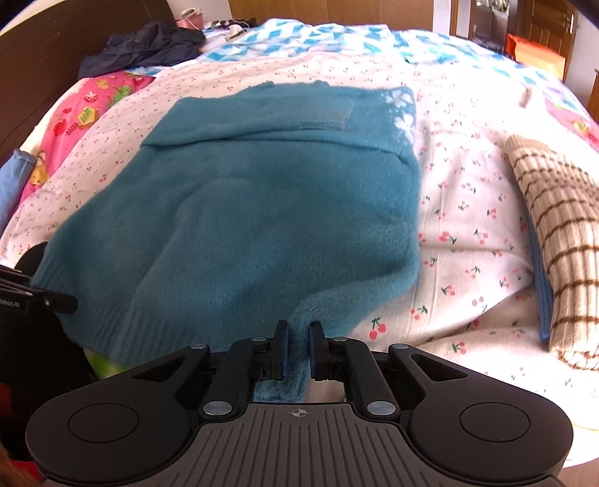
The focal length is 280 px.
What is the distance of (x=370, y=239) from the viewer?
0.775ft

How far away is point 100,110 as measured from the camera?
53.8 cm

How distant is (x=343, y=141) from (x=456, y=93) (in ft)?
1.01

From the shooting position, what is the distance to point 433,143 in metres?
0.32

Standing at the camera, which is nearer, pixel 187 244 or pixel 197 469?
pixel 197 469

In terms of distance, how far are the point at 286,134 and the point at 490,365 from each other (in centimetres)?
33.4

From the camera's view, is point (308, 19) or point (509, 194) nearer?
point (509, 194)

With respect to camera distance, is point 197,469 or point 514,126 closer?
point 197,469

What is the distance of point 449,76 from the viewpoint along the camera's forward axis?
46.1 cm

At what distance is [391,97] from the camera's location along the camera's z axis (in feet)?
1.17

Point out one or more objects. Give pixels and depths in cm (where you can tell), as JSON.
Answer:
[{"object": "dark garment", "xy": [142, 45], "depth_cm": 61.6}, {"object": "brown checked folded garment", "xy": [554, 232]}]

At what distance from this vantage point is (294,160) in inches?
12.39

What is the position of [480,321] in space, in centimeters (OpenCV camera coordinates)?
(15.5, 5.4, 20.1)

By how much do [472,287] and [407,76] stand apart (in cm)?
43.7

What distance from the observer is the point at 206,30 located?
41.07 inches

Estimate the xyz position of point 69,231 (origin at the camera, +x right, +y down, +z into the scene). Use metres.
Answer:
(-0.300, -0.034, 0.269)

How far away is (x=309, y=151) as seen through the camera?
32.2 cm

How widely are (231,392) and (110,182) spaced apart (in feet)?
1.34
